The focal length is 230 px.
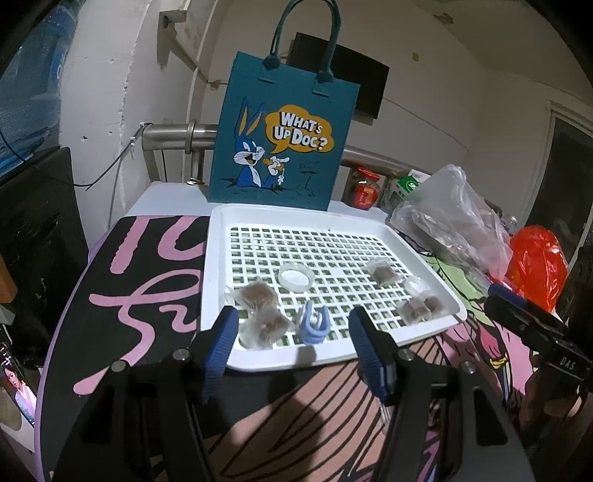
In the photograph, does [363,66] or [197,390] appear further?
[363,66]

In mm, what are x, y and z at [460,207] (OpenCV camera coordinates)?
(345, -89, 375)

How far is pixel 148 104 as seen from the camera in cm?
34.8

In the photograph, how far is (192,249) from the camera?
27.7 cm

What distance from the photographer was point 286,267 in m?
0.27

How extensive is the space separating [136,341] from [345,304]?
0.707 feet

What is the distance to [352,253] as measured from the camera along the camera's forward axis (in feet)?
1.13

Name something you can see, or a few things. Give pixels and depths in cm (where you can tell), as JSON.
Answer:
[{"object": "teal cartoon bag", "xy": [282, 148], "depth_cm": 41.8}, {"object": "tabletop", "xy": [156, 282], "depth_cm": 21.6}, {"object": "crumpled plastic bag", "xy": [456, 219], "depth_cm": 40.5}, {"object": "white slotted tray", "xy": [222, 237]}]

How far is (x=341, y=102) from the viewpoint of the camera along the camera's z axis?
15.13 inches

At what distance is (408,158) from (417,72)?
0.86m

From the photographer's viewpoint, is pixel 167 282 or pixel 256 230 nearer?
pixel 167 282

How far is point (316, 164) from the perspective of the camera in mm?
448

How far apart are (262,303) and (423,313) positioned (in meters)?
0.18

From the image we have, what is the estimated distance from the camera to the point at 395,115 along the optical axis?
1.53 m

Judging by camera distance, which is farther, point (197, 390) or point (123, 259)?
point (123, 259)

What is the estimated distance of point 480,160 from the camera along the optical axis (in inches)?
67.78

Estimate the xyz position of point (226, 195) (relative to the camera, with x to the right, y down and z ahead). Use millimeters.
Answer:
(-132, -107, 426)

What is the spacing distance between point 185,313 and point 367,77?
5.909 ft
